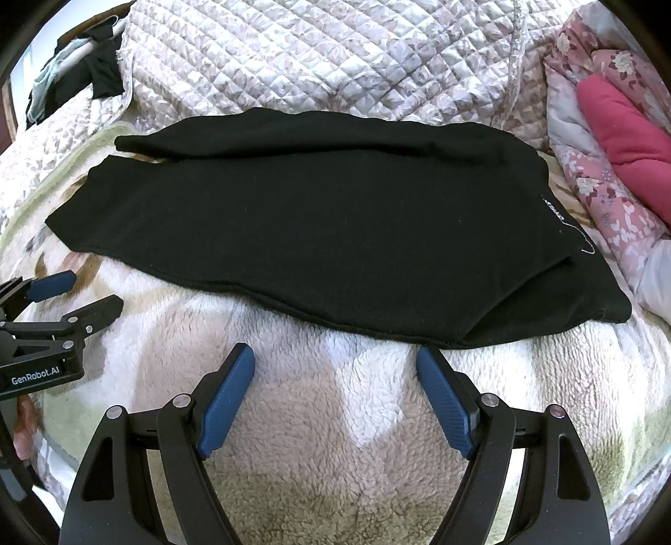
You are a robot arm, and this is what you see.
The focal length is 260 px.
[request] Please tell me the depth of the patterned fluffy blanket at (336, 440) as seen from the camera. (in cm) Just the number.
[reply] 9
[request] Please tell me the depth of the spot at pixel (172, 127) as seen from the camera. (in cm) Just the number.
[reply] 29
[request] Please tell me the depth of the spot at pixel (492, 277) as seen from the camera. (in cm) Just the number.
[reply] 12
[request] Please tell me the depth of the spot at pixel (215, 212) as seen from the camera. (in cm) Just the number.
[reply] 17
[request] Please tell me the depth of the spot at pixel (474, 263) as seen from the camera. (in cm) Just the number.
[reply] 13
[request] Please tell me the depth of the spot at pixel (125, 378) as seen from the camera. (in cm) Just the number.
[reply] 10
